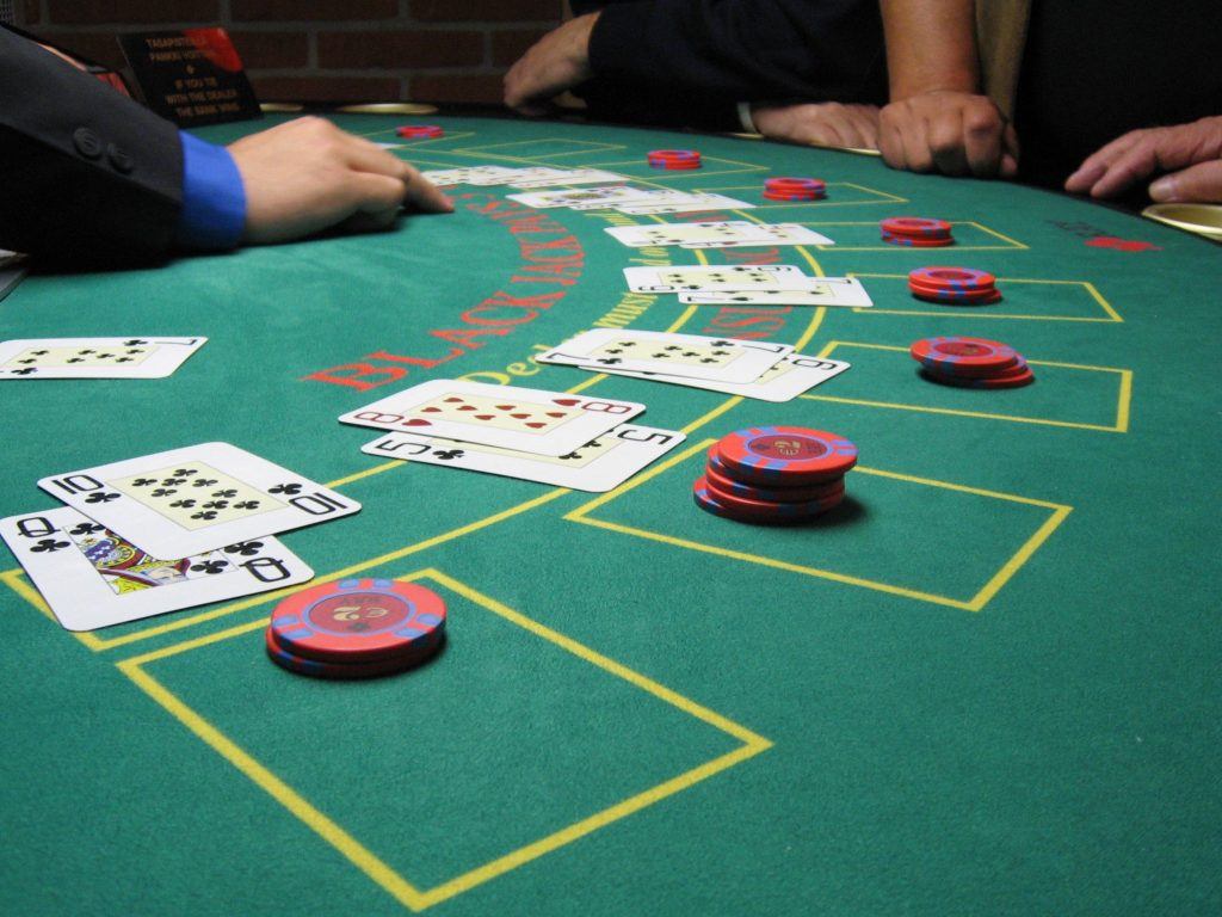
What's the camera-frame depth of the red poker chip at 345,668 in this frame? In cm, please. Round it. approximately 41 cm
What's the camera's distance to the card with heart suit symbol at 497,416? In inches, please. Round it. approximately 21 in
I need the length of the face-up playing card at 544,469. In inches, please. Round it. approximately 4 in
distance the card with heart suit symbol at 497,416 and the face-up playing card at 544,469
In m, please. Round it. approximately 0.04 m
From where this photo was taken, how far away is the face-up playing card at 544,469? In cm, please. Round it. approximately 51 cm
